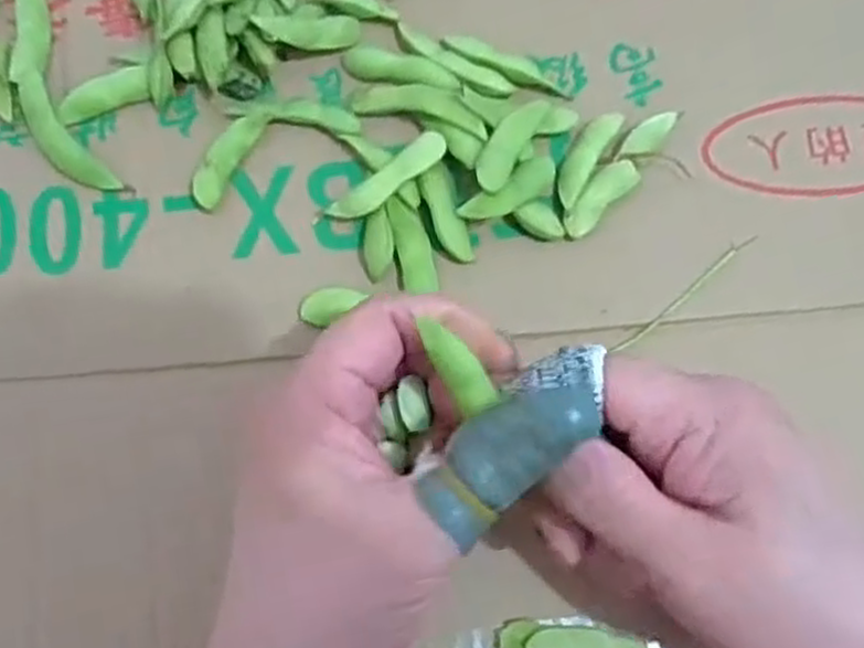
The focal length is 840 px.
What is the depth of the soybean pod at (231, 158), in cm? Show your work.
Endpoints: (259, 112), (200, 208)
Actual span ≈ 4.3 cm
Apparent span = √((259 − 200)² + (208 − 112)²) = 113 px
Distance = focal length × actual span ÷ apparent span = 840 × 4.3 ÷ 113 = 32.0 cm
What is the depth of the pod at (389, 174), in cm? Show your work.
Endpoints: (336, 219), (442, 136)
Actual span ≈ 5.0 cm
Apparent span = √((442 − 336)² + (219 − 136)²) = 135 px
Distance = focal length × actual span ÷ apparent span = 840 × 5.0 ÷ 135 = 31.1 cm
